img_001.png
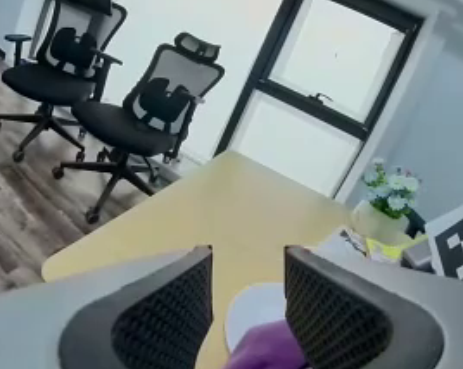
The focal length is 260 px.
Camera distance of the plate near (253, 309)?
Around 0.31 metres.
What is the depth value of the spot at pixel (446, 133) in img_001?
Around 1.28 metres.
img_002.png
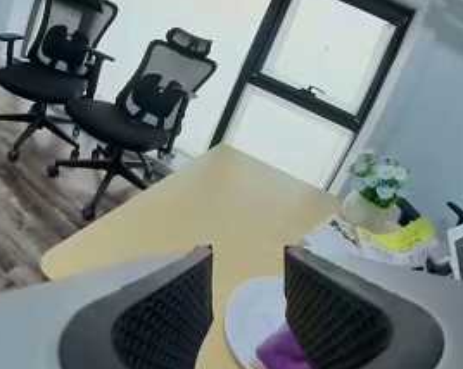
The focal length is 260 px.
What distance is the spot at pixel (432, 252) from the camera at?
Around 0.20 metres.
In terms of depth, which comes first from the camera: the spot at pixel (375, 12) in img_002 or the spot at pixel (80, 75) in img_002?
The spot at pixel (375, 12) in img_002.
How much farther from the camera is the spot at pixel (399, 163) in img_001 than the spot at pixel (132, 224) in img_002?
1.06 metres.
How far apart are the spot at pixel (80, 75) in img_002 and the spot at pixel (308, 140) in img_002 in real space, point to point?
Around 1.77 metres.
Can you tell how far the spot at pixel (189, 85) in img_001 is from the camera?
Around 1.63 metres.
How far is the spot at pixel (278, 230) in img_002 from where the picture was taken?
Around 0.50 metres.
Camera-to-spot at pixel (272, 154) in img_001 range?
Around 1.98 metres.
